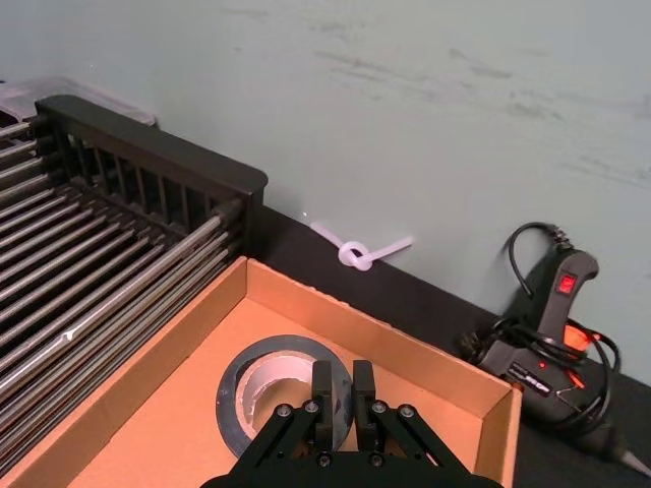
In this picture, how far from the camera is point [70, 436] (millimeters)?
192 millimeters
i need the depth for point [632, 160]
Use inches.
9.3 inches
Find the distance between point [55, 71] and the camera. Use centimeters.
47.9 centimeters
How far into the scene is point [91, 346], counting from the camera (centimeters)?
20.0 centimeters
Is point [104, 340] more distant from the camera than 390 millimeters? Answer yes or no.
no
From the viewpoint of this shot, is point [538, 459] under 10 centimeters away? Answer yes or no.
no
